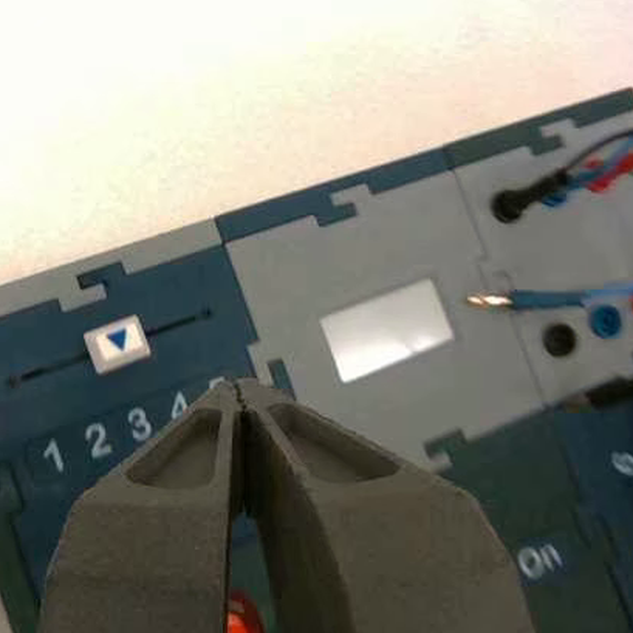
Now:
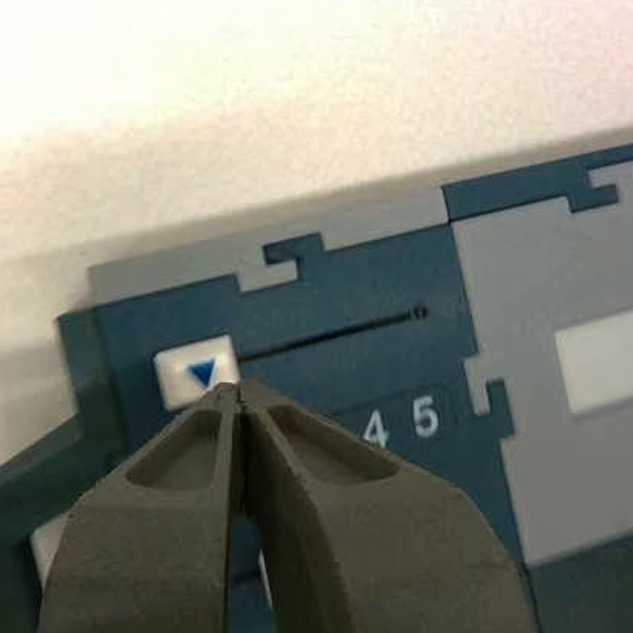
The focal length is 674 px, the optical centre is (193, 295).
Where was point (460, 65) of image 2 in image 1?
[269, 126]
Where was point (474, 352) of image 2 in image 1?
[255, 339]
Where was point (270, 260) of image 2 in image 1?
[83, 286]
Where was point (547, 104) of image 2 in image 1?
[345, 149]
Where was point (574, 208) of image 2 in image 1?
[322, 223]
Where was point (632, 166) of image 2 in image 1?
[363, 187]
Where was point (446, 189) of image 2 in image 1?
[218, 219]
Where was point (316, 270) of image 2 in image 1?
[120, 289]
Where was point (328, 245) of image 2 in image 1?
[128, 270]
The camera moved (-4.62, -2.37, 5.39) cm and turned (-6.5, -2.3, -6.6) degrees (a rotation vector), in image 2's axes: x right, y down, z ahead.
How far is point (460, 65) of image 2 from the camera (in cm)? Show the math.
Match in image 1: (269, 126)
Lens distortion: small
Without the rotation = (269, 126) rotated by (6.5, 2.3, 6.6) degrees = (324, 53)
Parallax in x = 324 − 460 = -136 px
Pixels from centre = 324 − 193 = 131 px
Depth = (focal length × move right − pixels from centre × move ahead) ÷ parallax = (674 × (-4.62) − 131 × 5.39) ÷ (-136) = (-3113.88 − 706.09) ÷ (-136) = -3819.97 ÷ (-136) = 28.1 cm
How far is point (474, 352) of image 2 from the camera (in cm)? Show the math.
Match in image 1: (255, 339)
Lens distortion: small
Without the rotation = (255, 339) rotated by (6.5, 2.3, 6.6) degrees = (281, 271)
Parallax in x = 281 − 474 = -193 px
Pixels from centre = 281 − 193 = 88 px
Depth = (focal length × move right − pixels from centre × move ahead) ÷ parallax = (674 × (-4.62) − 88 × 5.39) ÷ (-193) = (-3113.88 − 474.32) ÷ (-193) = -3588.2 ÷ (-193) = 18.6 cm
